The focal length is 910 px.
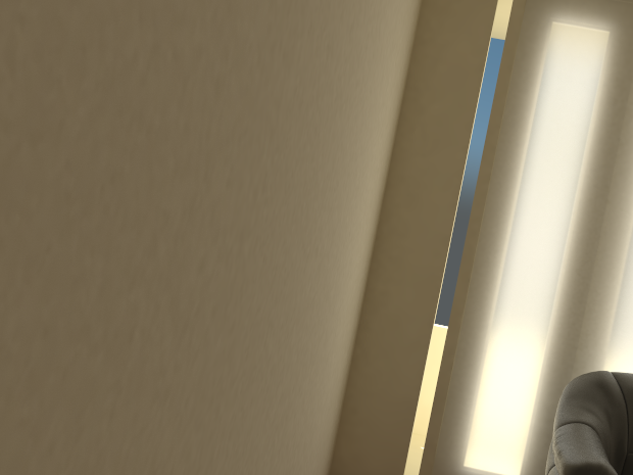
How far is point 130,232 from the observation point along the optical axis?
46.9 inches

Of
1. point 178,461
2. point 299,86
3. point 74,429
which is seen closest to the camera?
point 74,429

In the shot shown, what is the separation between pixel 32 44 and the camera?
2.81ft

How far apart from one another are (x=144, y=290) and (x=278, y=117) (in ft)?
2.23

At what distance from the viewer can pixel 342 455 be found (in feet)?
14.3

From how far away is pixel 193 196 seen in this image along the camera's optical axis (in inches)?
55.9

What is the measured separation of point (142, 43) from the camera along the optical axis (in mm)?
1106

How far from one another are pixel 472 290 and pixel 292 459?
1516 millimetres

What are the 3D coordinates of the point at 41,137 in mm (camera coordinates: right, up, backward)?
(-268, 98, -909)

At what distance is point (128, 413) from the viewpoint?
52.1 inches

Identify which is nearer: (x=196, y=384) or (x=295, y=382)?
(x=196, y=384)

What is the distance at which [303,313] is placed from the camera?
8.77 feet

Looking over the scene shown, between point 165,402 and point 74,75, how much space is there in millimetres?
698

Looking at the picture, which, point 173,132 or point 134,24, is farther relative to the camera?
point 173,132

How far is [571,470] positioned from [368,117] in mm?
1448

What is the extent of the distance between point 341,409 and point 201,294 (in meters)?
2.85

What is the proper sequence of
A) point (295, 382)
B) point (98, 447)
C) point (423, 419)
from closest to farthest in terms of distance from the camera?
point (98, 447) → point (295, 382) → point (423, 419)

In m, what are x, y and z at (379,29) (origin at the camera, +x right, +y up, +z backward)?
(0.21, 0.70, -3.04)

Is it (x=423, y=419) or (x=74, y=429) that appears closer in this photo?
(x=74, y=429)

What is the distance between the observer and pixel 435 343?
18.9ft

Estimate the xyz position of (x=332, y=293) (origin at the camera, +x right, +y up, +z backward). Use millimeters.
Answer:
(57, -198, -3196)

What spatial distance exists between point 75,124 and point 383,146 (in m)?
2.95

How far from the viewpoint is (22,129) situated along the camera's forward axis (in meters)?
0.87
